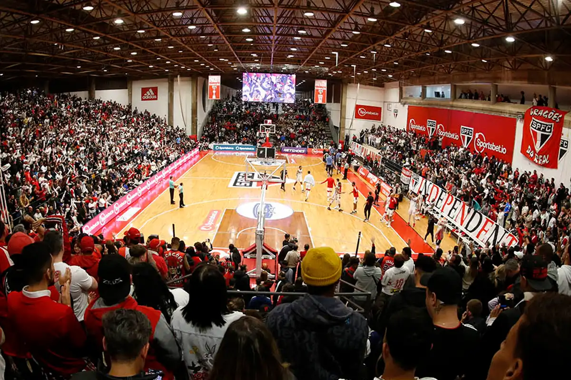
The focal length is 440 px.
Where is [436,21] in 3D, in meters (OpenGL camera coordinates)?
(5.93, 6.64, -17.12)

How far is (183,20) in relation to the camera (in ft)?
70.7

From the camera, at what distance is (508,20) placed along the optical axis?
14828mm

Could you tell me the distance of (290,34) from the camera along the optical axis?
21.3 metres

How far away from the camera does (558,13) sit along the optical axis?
45.2ft

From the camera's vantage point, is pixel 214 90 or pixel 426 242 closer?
pixel 426 242

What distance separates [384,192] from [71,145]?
18247 millimetres

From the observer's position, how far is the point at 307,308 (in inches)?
98.3

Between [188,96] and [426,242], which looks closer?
[426,242]

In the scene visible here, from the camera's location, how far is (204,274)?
110 inches

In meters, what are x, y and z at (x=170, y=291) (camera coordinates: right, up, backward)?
(-1.02, -0.90, -3.88)

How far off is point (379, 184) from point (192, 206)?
9.87 metres

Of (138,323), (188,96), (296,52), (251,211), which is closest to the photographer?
(138,323)

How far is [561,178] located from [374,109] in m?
29.4

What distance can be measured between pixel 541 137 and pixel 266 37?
14.9 meters

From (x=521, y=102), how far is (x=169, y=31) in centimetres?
1812

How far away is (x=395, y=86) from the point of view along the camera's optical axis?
139 ft

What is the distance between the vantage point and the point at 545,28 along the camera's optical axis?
13562 mm

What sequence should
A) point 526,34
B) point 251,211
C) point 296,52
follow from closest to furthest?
point 526,34 < point 251,211 < point 296,52

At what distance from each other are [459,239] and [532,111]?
23.9ft

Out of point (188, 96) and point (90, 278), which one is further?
point (188, 96)

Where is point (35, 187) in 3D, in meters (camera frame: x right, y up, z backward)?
(-9.58, 0.10, -16.72)

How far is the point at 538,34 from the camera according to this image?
1767 cm
